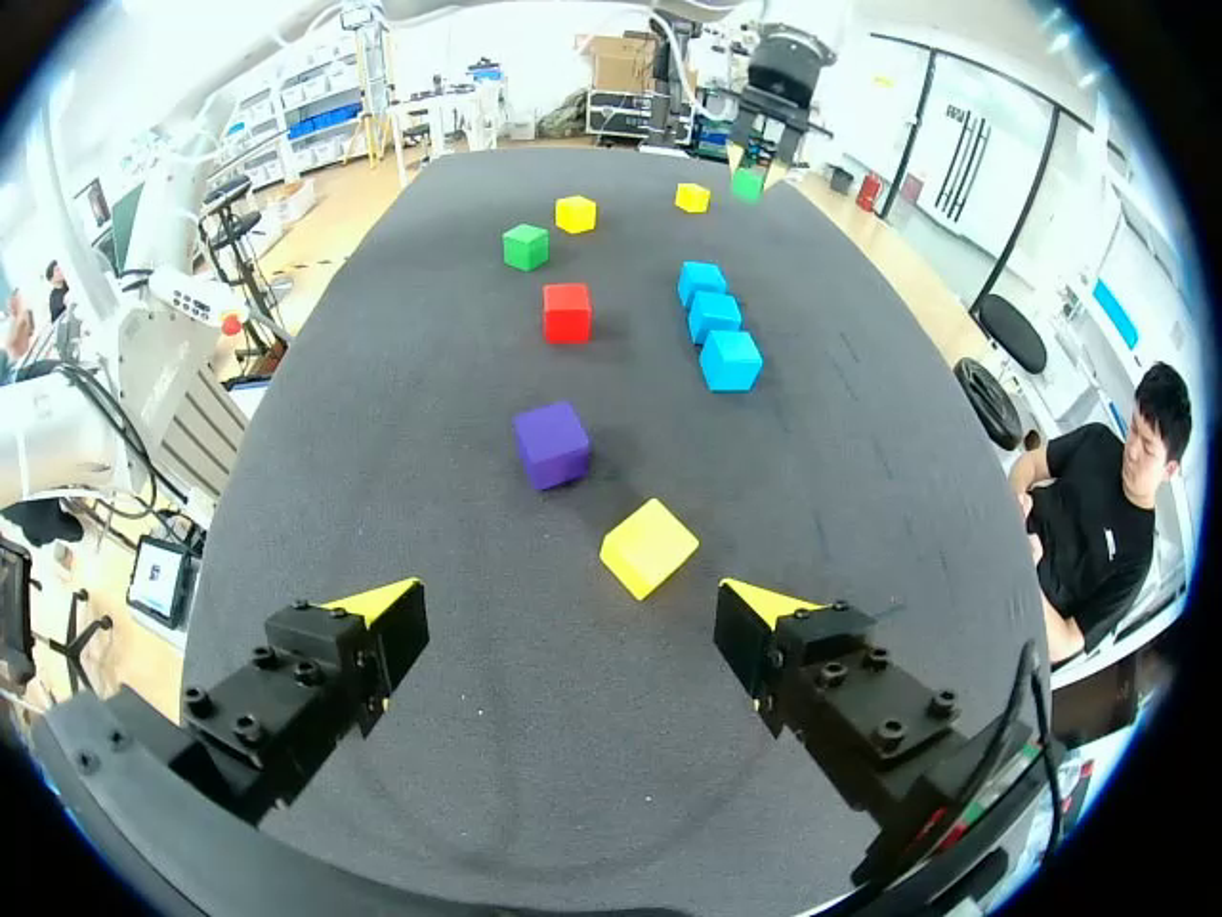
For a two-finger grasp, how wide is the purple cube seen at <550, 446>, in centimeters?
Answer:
Looks like 3.4 centimeters.
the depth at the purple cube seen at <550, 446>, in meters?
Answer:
Around 0.191 meters.
